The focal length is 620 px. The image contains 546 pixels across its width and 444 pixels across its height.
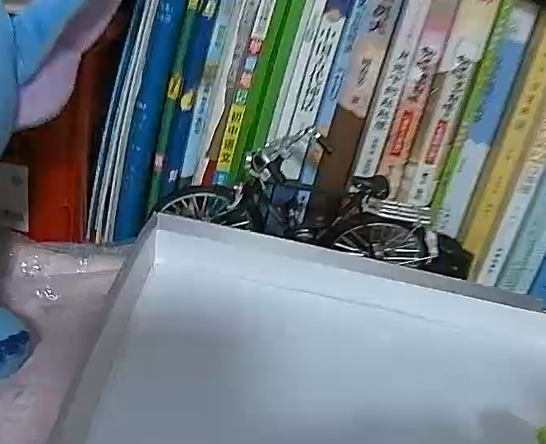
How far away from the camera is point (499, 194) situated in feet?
1.37

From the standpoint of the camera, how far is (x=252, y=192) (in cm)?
36.0

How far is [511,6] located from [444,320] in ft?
0.67

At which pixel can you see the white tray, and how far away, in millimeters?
[284,354], 315 millimeters

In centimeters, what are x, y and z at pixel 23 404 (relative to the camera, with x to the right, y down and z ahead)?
(-11.3, 7.7, 24.9)

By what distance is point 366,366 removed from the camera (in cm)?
31.9

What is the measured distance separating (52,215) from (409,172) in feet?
0.75

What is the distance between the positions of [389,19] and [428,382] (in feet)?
0.70

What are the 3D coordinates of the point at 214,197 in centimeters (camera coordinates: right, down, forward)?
(-3.4, -1.4, 35.5)

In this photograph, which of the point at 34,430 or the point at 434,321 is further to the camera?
the point at 434,321

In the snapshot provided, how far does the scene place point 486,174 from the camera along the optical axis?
1.351ft

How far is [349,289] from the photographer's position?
36.3cm

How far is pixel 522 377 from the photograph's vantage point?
0.34 m

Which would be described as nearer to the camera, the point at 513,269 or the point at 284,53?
the point at 284,53

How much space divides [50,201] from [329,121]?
0.17 meters

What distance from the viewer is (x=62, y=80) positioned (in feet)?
0.86

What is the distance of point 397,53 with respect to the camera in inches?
14.05

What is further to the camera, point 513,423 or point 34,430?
point 513,423
